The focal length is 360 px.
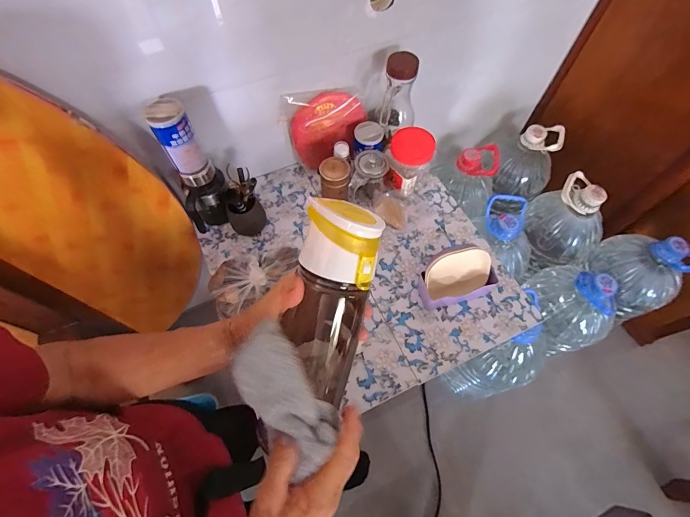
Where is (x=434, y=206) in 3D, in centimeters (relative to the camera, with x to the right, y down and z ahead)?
(21.6, -12.6, 86.8)

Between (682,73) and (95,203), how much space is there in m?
1.301

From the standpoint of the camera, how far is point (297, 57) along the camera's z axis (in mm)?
714

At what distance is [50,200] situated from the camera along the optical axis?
0.665 meters

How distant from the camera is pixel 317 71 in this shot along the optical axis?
0.745m

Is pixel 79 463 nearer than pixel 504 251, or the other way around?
pixel 79 463

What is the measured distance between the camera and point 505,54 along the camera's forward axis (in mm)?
946

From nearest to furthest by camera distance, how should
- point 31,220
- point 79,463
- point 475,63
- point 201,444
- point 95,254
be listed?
point 79,463 → point 201,444 → point 31,220 → point 95,254 → point 475,63

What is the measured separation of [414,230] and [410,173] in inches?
5.11

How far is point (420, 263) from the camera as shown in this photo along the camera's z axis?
798 mm

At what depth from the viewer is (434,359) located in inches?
27.46

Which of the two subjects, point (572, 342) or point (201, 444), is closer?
point (201, 444)

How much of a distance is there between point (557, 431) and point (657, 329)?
0.541m

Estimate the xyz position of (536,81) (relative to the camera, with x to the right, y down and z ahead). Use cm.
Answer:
(56.9, -52.8, 107.1)

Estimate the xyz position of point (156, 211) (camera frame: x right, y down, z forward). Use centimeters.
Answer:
(-41.6, -10.3, 79.3)

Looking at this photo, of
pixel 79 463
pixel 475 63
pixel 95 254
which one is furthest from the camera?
pixel 475 63

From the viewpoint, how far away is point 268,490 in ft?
0.967

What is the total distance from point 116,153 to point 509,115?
1.125m

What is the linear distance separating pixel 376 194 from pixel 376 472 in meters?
0.870

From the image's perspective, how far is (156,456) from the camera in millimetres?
333

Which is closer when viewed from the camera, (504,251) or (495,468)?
(504,251)

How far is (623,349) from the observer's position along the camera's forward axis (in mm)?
1303

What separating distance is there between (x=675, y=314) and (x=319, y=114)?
1.181 meters
